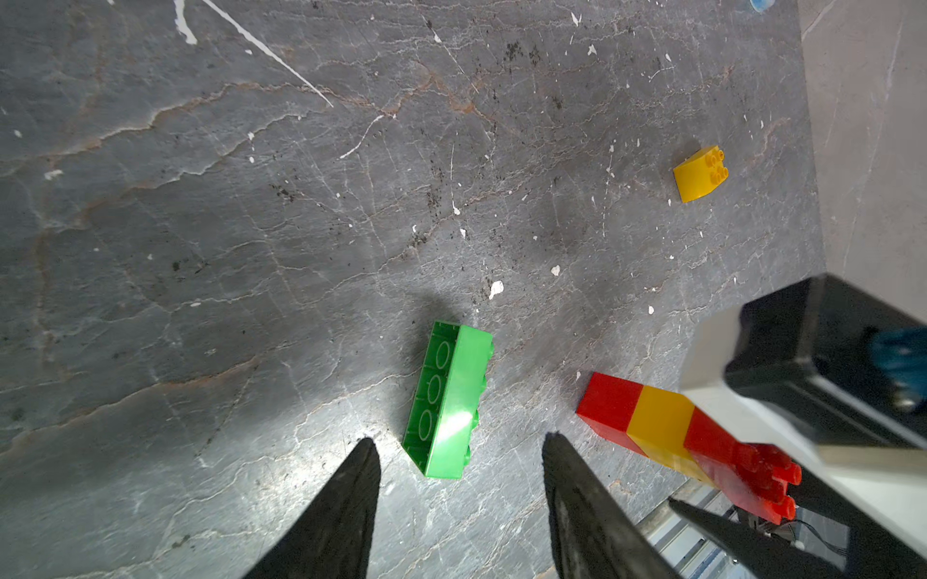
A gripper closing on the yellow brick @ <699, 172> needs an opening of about 4.7 centimetres.
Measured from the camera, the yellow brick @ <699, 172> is 29.0 centimetres away.
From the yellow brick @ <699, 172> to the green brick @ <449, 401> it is 29.6 centimetres.
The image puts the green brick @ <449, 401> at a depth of 14.5 centimetres.
